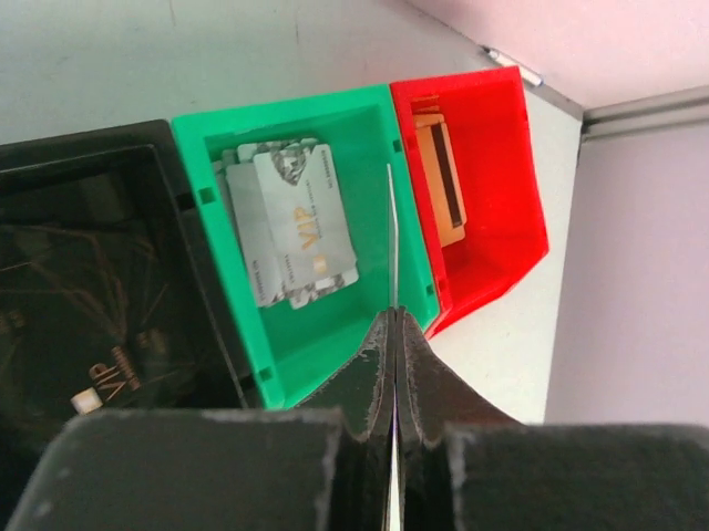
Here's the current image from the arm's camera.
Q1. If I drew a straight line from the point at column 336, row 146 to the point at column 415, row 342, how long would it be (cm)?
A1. 23.0 cm

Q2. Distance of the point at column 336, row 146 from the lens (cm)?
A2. 32.0 cm

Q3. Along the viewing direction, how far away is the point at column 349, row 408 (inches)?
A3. 3.0 in

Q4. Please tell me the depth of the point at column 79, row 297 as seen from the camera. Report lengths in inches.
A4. 9.7 in

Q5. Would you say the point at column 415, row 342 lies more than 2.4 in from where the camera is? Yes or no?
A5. Yes

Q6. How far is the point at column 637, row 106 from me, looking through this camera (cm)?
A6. 49.4 cm

